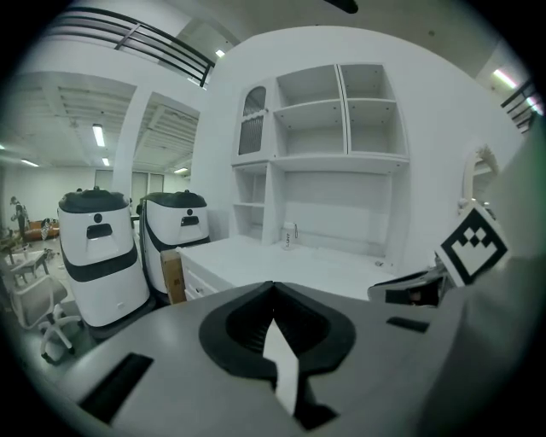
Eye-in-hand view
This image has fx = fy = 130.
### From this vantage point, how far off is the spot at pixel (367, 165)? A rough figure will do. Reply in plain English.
The spot at pixel (367, 165) lies at roughly 548 millimetres from the camera.

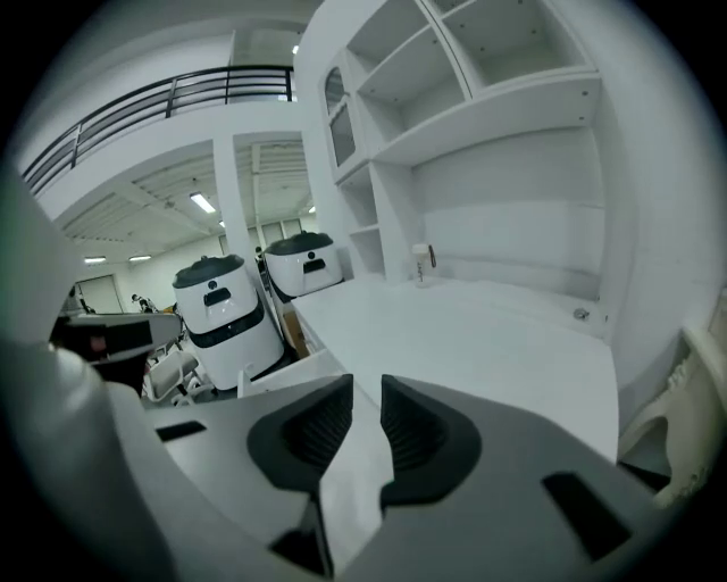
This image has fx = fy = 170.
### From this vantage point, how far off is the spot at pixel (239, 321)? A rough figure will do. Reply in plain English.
The spot at pixel (239, 321) lies at roughly 973 millimetres from the camera.

